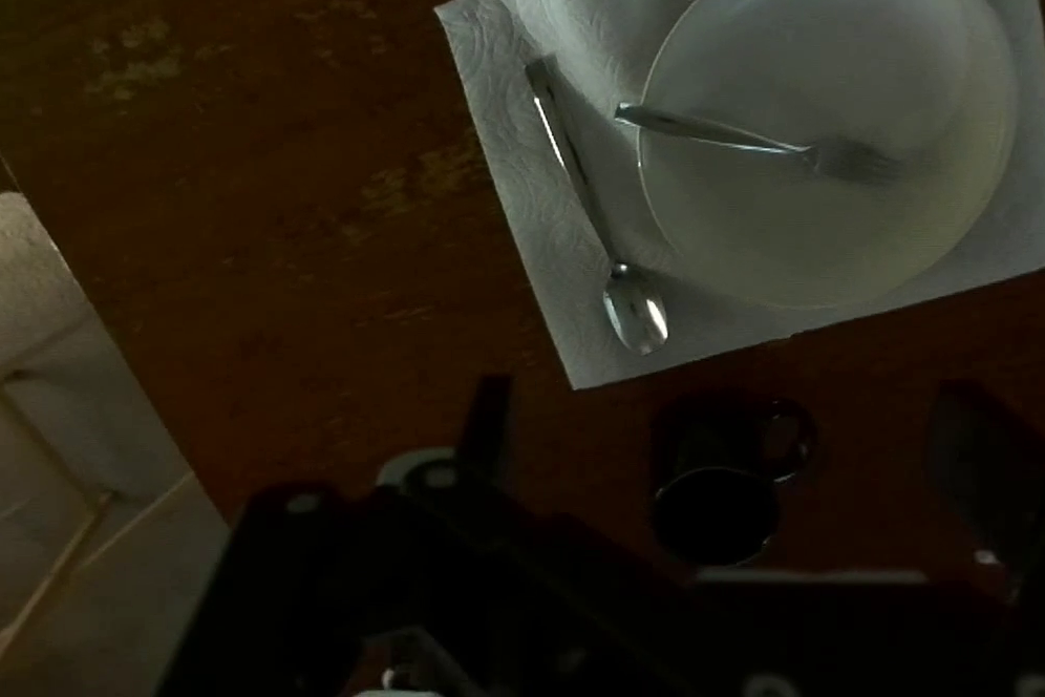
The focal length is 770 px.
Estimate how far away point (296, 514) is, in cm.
10.4
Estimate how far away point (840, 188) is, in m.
0.49
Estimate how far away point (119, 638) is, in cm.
180.2
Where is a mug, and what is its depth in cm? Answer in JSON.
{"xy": [716, 513], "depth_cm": 51.9}
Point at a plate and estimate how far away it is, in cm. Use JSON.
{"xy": [820, 240], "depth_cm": 50.1}
